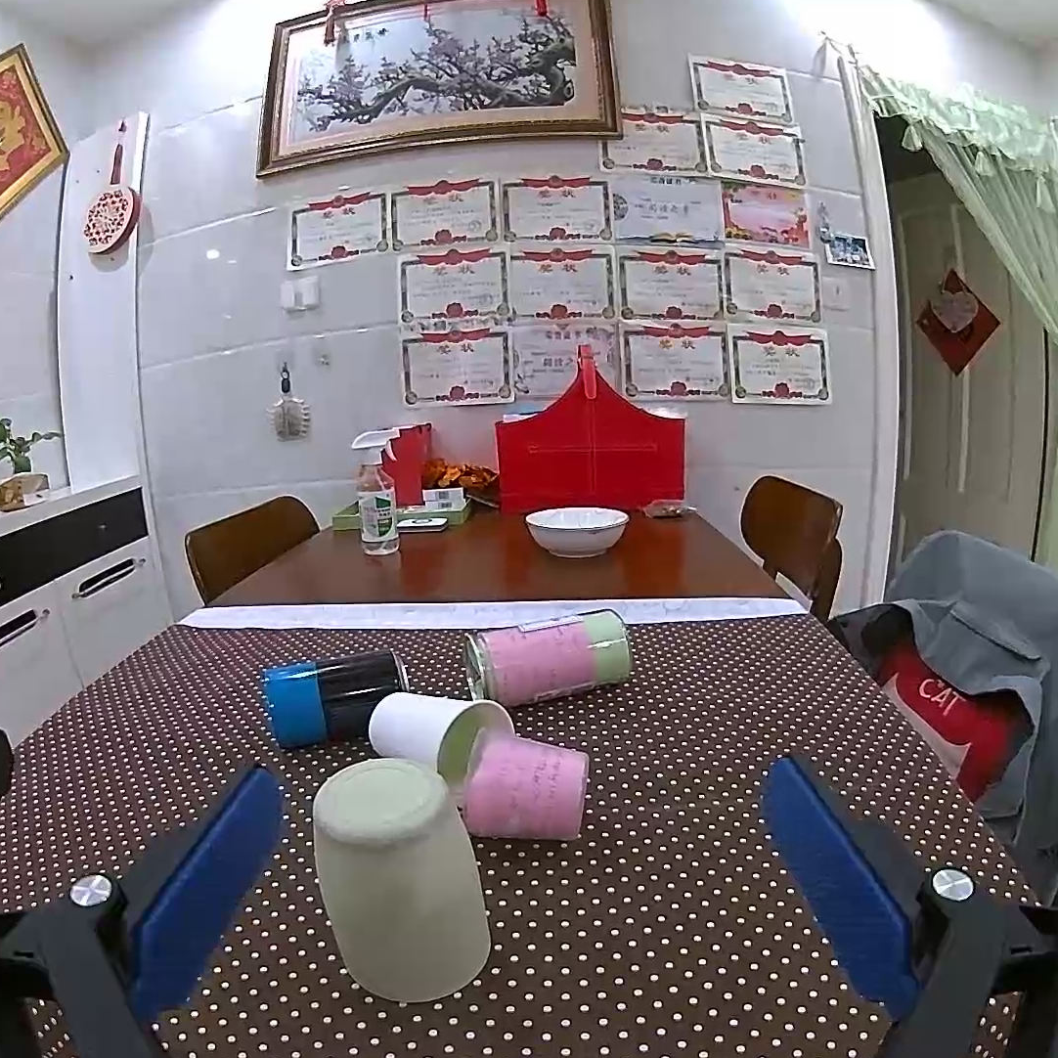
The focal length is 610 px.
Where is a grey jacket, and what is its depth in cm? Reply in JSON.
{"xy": [998, 621], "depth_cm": 58.2}
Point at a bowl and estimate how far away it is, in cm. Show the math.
Pixel: (569, 533)
Opposite edges: (530, 532), (623, 532)
Size in pixels = 623 - 530 = 93 px
Real size ~ 14.8 cm
Distance from the camera = focal length * real size / size in pixels = 610 * 14.8 / 93 = 97.1 cm
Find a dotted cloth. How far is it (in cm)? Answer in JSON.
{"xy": [662, 1009], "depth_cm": 22.6}
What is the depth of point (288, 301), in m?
1.381
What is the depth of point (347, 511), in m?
1.316
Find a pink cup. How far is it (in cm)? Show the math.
Pixel: (520, 789)
Opposite edges: (466, 780), (585, 798)
Size in pixels = sqrt((585 - 466)**2 + (798 - 780)**2) = 120 px
Real size ~ 6.9 cm
Distance from the camera = focal length * real size / size in pixels = 610 * 6.9 / 120 = 35.1 cm
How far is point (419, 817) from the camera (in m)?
0.226
